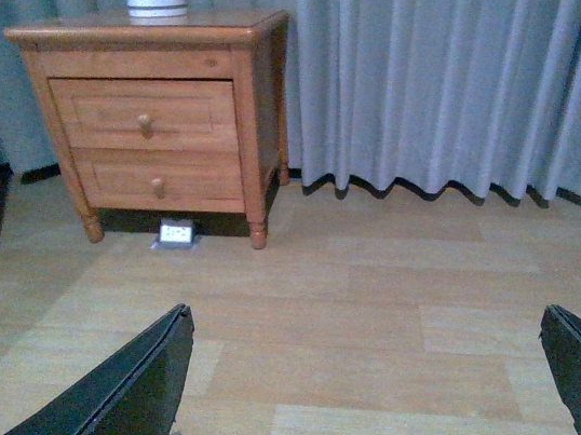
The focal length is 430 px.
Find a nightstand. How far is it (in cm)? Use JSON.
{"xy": [164, 111], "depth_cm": 85.8}
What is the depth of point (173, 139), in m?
0.89
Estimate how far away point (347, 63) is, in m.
1.06
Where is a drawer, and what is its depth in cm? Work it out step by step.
Position in the image: (143, 114)
Edge pixels: (59, 114), (234, 117)
Size in pixels = √((234 - 59)² + (117 - 114)²) = 175 px
Actual size ≈ 36.9 cm
Depth = focal length · actual size / size in pixels = 430 · 36.9 / 175 = 90.7 cm
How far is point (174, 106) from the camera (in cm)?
85.0
